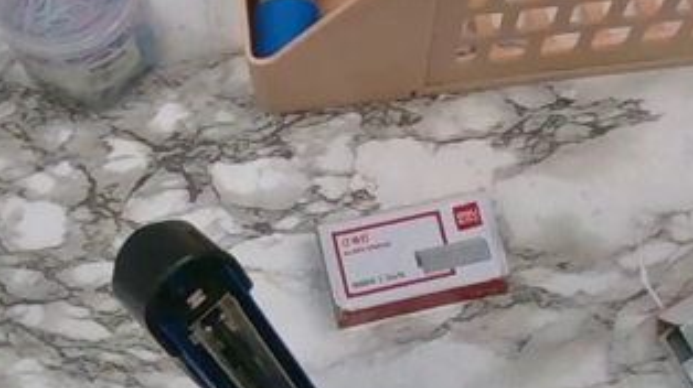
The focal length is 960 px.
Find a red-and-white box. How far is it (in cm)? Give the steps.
Position in the image: (418, 256)
Edges: (326, 277), (499, 239)
Apparent size = √((499 - 326)² + (277 - 239)²) = 177 px
Physical size ≈ 6.7 cm
Distance from the camera = focal length · physical size / apparent size = 960 · 6.7 / 177 = 36.3 cm
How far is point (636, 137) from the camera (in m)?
0.394
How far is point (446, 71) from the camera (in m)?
0.379
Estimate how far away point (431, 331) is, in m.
0.374
